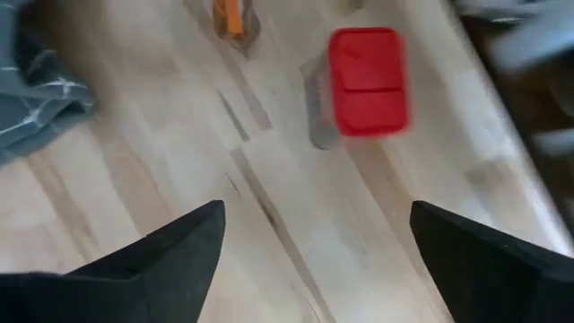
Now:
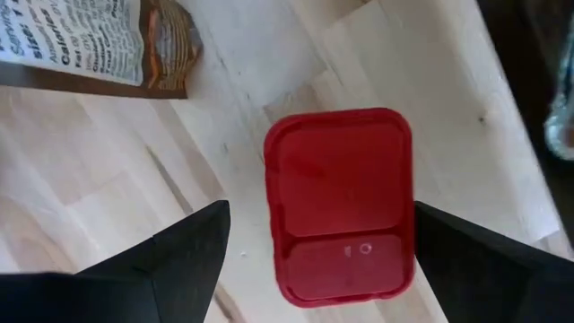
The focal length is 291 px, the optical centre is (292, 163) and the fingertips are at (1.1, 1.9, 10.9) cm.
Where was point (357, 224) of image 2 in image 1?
[379, 84]
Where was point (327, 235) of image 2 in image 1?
[365, 89]
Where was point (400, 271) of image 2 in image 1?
[404, 112]
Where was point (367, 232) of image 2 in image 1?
[385, 89]
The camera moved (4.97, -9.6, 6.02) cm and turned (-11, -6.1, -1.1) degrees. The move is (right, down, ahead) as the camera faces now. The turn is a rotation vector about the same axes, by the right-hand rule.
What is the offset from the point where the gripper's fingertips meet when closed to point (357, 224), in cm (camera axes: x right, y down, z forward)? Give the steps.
In image 1: (379, 84)
Lens distortion: small
Corrected for the turn = (379, 84) rotated by (11, 6.1, 1.1) degrees = (425, 17)
Shift in y = 17 - 224 = -207 px
Pixels from centre = 17 - 163 = -146 px
Depth = (focal length · move down - pixels from centre · move ahead) / shift = (291 · (-9.6) - (-146) · 6.02) / (-207) = (-2793.6 - (-878.92)) / (-207) = -1914.68 / (-207) = 9.2 cm
Right of the camera = (x - centre x) · depth / focal length = (357 - 292) · 9.2 / 291 = 2.1 cm
Down from the camera = (y - centre y) · depth / focal length = (224 - 163) · 9.2 / 291 = 1.9 cm
From the fingertips = (right, down, depth) - fingertips = (2.1, 1.9, 9.2) - (1.1, 1.9, 10.9) = (1.0, 0.0, -1.7) cm
Between the fingers? yes
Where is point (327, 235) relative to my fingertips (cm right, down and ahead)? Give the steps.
In image 1: (365, 89)
Lens distortion: small
Corrected for the turn = (365, 89) rotated by (11, 6.1, 1.1) degrees = (408, 24)
Shift in y = 24 - 235 = -211 px
Pixels from centre = 24 - 163 = -139 px
Depth = (focal length · move down - pixels from centre · move ahead) / shift = (291 · (-9.6) - (-139) · 6.02) / (-211) = (-2793.6 - (-836.78)) / (-211) = -1956.82 / (-211) = 9.3 cm
Right of the camera = (x - centre x) · depth / focal length = (327 - 292) · 9.3 / 291 = 1.1 cm
Down from the camera = (y - centre y) · depth / focal length = (235 - 163) · 9.3 / 291 = 2.3 cm
From the fingertips = (right, down, depth) - fingertips = (1.1, 2.3, 9.3) - (1.1, 1.9, 10.9) = (0.0, 0.4, -1.6) cm
Between the fingers? yes
